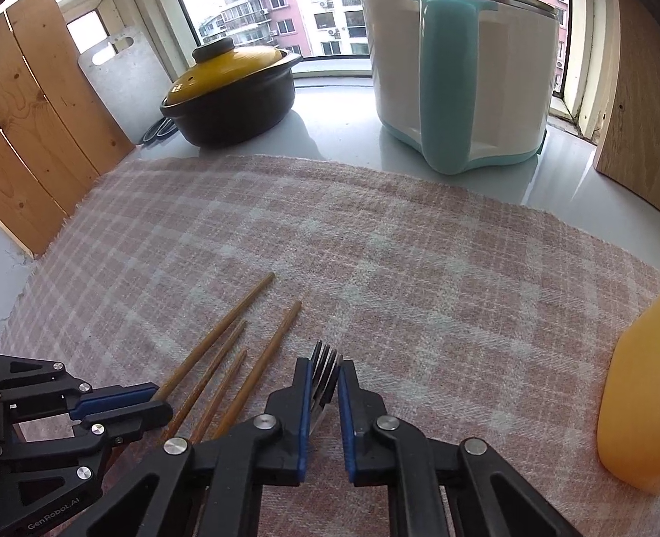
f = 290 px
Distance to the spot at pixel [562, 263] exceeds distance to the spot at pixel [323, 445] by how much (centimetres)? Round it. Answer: 3 centimeters
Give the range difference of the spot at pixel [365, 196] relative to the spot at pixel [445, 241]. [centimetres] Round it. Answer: 3 centimeters
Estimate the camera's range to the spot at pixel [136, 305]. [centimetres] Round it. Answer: 19 centimeters
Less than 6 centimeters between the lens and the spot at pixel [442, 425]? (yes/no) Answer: no
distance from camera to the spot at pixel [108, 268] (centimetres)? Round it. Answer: 22 centimeters
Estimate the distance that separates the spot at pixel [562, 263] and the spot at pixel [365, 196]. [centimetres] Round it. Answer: 15 centimeters
